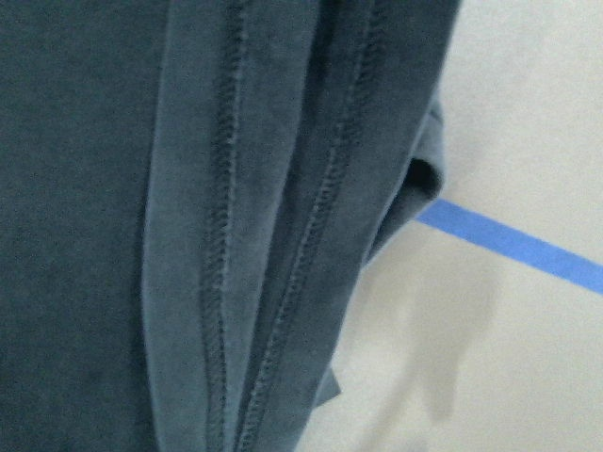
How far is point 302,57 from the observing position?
0.113 m

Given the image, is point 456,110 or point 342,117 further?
point 456,110

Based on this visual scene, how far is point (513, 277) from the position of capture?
0.154m

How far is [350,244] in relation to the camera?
12.8cm

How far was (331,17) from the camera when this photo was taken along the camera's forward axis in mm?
112

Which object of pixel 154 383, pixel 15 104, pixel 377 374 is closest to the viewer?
pixel 15 104

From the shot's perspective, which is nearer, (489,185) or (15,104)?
(15,104)

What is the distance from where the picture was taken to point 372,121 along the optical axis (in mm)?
116

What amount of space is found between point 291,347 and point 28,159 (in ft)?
0.293

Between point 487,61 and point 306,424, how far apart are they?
130 millimetres

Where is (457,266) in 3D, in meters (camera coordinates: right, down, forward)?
(0.053, 0.015, 0.150)

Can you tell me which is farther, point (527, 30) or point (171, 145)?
point (527, 30)

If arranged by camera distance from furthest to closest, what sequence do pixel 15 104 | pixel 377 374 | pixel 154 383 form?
pixel 377 374
pixel 154 383
pixel 15 104

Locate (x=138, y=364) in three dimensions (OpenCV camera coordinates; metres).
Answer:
(-0.048, 0.041, 0.128)

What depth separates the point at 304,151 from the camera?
0.120 m

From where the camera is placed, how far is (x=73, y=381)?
126 mm

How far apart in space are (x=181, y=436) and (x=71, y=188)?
0.080 m

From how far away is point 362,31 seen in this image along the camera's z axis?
110mm

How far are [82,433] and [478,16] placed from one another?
17.4 cm

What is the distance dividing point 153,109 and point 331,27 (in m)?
0.051

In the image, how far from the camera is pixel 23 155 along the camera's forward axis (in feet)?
0.364

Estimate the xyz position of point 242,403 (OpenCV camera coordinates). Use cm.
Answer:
(-1.9, 5.6, 13.5)

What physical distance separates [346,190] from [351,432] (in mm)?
90
